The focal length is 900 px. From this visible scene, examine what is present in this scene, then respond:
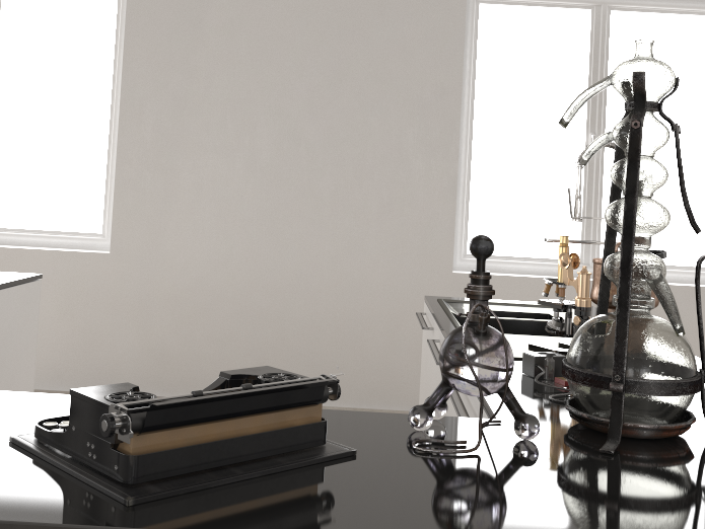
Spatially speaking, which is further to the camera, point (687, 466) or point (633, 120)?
point (633, 120)

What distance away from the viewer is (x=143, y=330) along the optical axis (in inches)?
214

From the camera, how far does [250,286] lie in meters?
5.40

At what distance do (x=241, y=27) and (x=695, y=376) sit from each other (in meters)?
4.32

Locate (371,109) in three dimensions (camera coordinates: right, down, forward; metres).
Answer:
(0.12, -0.93, 5.31)

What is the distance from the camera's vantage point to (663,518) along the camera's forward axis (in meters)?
1.10

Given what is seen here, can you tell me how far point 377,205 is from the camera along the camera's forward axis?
5.35 m

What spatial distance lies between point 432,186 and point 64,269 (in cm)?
225

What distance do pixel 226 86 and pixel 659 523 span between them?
458 centimetres

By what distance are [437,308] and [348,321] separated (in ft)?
7.85

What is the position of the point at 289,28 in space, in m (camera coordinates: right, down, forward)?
(-0.38, -1.42, 5.28)

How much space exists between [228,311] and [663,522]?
4464 mm

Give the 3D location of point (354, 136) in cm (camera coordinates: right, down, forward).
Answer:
(1, -77, 532)

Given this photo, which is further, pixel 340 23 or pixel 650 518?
pixel 340 23

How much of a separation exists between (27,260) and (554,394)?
14.3 ft

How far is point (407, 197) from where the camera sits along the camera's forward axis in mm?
5346

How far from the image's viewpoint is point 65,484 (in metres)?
1.11

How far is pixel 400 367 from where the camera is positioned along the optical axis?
5424 millimetres

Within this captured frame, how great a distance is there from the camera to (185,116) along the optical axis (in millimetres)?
5333

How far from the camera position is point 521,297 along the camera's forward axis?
538 centimetres

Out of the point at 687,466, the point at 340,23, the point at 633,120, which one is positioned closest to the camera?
the point at 687,466

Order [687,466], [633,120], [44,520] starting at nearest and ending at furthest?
[44,520]
[687,466]
[633,120]

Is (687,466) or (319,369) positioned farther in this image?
(319,369)
